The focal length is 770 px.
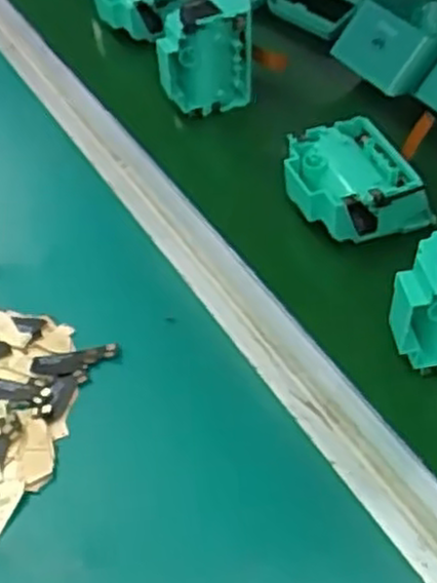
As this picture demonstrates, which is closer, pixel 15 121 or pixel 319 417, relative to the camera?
pixel 319 417

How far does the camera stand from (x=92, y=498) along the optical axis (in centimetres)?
35.9

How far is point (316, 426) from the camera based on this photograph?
38.1 cm

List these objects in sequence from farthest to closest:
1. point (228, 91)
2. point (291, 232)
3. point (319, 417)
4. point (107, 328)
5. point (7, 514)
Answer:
point (228, 91) > point (291, 232) > point (107, 328) > point (319, 417) > point (7, 514)

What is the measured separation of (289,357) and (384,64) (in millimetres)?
271

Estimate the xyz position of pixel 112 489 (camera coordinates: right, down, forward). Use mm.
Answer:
(-51, 95, 363)

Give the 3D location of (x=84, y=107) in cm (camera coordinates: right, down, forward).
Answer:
(-10.5, -14.3, 60.1)

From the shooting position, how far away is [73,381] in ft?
1.322

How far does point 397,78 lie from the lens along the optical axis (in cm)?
55.4

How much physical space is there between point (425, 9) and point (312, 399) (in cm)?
38.3

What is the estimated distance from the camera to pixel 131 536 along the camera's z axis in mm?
344

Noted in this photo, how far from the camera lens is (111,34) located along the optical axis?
676mm

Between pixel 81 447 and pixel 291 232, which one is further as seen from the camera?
pixel 291 232

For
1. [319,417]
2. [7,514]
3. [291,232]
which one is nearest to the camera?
[7,514]

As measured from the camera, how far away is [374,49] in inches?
22.79

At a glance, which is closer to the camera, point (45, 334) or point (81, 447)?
point (81, 447)

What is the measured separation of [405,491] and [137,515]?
125 mm

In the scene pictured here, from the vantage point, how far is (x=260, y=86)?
61.4 cm

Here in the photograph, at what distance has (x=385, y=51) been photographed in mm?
574

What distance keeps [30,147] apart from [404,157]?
266mm

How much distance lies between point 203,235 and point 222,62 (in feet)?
0.497

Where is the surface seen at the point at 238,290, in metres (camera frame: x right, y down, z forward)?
(0.012, 0.000, 0.450)

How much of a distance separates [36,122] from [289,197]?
21.6 cm
